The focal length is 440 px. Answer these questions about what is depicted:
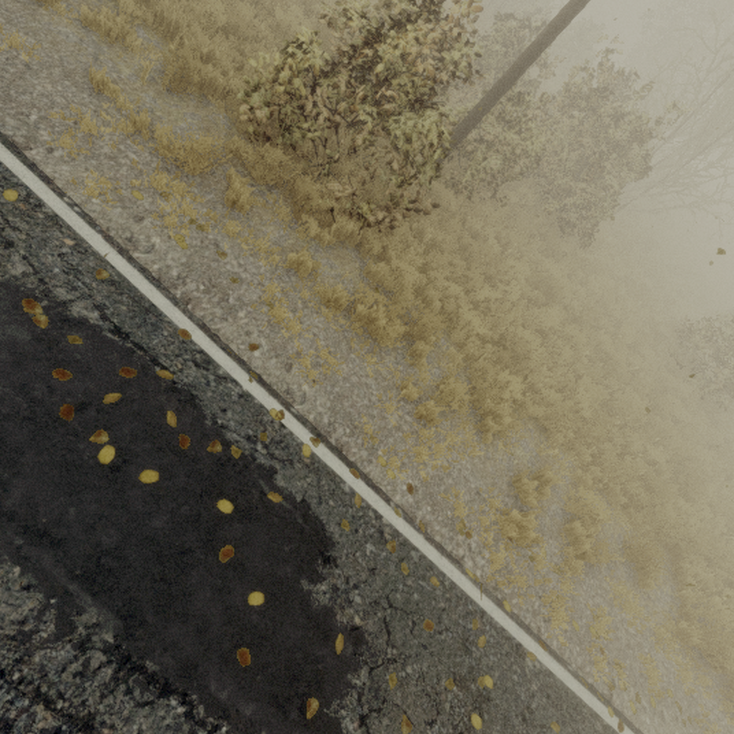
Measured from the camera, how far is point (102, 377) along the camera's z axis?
3.86 m

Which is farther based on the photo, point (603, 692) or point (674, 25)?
point (674, 25)

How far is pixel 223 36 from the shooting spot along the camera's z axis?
7.34 m

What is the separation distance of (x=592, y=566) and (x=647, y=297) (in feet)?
36.3

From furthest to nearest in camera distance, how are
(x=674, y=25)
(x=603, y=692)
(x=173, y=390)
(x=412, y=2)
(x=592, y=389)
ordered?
(x=674, y=25) → (x=592, y=389) → (x=603, y=692) → (x=412, y=2) → (x=173, y=390)

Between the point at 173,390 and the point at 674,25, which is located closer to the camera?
the point at 173,390

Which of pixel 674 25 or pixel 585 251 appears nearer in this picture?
pixel 585 251

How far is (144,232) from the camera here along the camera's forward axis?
5003 millimetres

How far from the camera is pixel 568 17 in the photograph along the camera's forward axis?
25.0ft

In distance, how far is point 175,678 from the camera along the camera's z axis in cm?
323

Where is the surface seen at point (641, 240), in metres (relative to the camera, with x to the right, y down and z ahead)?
(10.87, -5.05, 17.93)

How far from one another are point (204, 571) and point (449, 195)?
8.52 metres

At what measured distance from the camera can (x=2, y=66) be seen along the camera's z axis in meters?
4.85

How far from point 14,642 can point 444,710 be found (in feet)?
12.6

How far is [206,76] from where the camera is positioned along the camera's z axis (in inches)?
264

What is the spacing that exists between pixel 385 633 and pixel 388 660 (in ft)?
0.75

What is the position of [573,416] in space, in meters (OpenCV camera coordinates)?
(4.01, 0.97, 8.80)

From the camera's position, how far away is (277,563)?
4.08 m

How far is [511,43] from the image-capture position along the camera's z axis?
1213cm

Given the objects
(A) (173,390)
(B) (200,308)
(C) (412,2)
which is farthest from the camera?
(C) (412,2)

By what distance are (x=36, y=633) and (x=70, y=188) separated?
431cm

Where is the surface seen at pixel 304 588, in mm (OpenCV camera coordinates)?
(-597, 2085, 4134)

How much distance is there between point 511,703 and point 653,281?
15.0 meters
